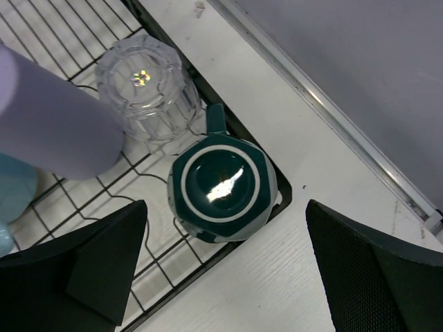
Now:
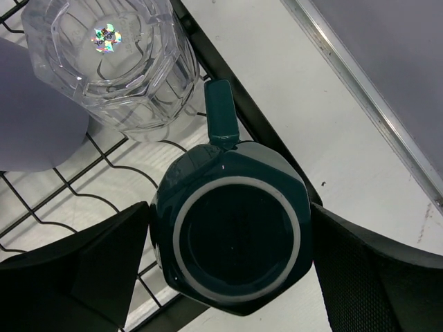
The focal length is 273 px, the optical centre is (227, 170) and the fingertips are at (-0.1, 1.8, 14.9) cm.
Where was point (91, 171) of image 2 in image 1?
[123, 180]
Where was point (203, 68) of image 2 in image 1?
[205, 102]
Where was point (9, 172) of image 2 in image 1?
[66, 182]
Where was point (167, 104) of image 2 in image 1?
[177, 121]
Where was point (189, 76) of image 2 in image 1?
[192, 103]
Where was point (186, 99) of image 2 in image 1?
[191, 121]
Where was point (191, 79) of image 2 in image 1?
[194, 106]
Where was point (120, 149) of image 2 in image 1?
[144, 164]
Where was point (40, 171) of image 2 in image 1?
[87, 178]
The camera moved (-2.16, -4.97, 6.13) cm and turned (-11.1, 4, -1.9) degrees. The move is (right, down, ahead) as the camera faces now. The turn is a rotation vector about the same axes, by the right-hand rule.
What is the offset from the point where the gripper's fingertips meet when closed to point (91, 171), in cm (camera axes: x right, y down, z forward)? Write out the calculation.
In image 1: (123, 180)
Lens distortion: small
Corrected for the turn = (123, 180) rotated by (11.1, -4, 1.9) degrees = (100, 122)
Disparity in y = 122 - 171 = -49 px
Pixels from centre = 122 - 170 = -48 px
Depth = (focal length * move down - pixels from centre * move ahead) / disparity = (273 * (-4.97) - (-48) * 6.13) / (-49) = (-1356.81 - (-294.24)) / (-49) = -1062.57 / (-49) = 21.7 cm
Right of the camera = (x - centre x) * depth / focal length = (91 - 227) * 21.7 / 273 = -10.8 cm
Down from the camera = (y - centre y) * depth / focal length = (171 - 170) * 21.7 / 273 = 0.1 cm
Offset = (right, down, depth) - fingertips = (-10.8, 0.1, 21.7) - (-0.1, 1.8, 14.9) = (-10.7, -1.7, 6.8) cm
Would closing now pinch that exact spot? no
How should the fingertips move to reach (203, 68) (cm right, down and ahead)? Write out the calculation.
In image 1: (205, 102)
Lens distortion: small
Corrected for the turn = (205, 102) rotated by (11.1, -4, 1.9) degrees = (187, 40)
Disparity in y = 40 - 68 = -28 px
Pixels from centre = 40 - 170 = -130 px
Depth = (focal length * move down - pixels from centre * move ahead) / disparity = (273 * (-4.97) - (-130) * 6.13) / (-28) = (-1356.81 - (-796.9)) / (-28) = -559.91 / (-28) = 20.0 cm
Right of the camera = (x - centre x) * depth / focal length = (203 - 227) * 20.0 / 273 = -1.8 cm
Down from the camera = (y - centre y) * depth / focal length = (68 - 170) * 20.0 / 273 = -7.5 cm
Offset = (right, down, depth) - fingertips = (-1.8, -7.5, 20.0) - (-0.1, 1.8, 14.9) = (-1.7, -9.3, 5.1) cm
Would closing now pinch that exact spot? no
